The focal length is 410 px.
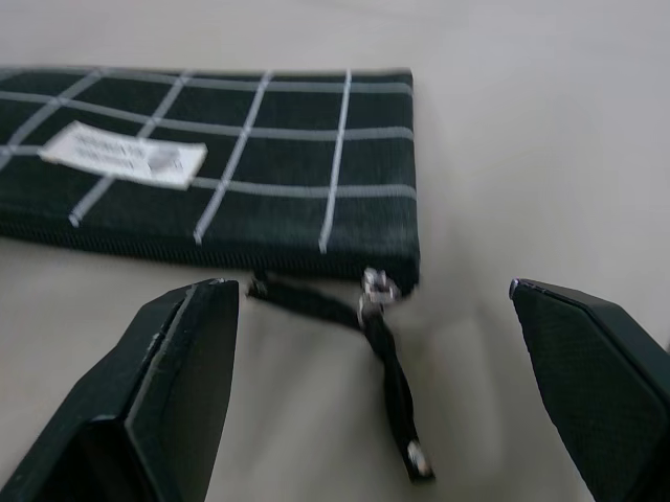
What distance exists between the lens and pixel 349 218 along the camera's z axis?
0.13 m

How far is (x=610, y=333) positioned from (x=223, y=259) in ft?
0.33

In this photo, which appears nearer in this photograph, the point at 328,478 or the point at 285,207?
the point at 328,478

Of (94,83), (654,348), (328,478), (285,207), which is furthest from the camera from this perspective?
(94,83)

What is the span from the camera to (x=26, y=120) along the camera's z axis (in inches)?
6.45

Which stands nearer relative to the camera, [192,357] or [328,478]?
[192,357]

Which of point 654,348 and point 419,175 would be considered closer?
point 654,348

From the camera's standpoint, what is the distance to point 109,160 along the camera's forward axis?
0.496 feet

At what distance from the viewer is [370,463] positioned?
0.335 ft

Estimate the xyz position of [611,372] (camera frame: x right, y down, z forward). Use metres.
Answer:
(0.045, 0.019, 0.065)

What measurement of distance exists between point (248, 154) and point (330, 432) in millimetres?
102

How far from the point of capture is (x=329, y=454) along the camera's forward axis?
10.4cm

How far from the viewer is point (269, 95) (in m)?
0.18

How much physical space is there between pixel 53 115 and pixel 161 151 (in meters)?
0.05

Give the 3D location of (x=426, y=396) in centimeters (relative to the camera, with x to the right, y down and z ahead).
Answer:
(2.6, 3.9, 11.1)

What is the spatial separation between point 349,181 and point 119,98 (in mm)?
114

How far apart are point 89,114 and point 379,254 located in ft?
0.45

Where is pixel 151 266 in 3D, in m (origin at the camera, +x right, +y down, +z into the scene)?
(-0.065, 0.005, 0.149)

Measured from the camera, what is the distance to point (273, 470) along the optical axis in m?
0.10

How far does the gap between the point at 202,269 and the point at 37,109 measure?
103 millimetres

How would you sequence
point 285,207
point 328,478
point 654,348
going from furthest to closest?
1. point 285,207
2. point 328,478
3. point 654,348

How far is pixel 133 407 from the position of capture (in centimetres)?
5.4

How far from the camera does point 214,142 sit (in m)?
0.16
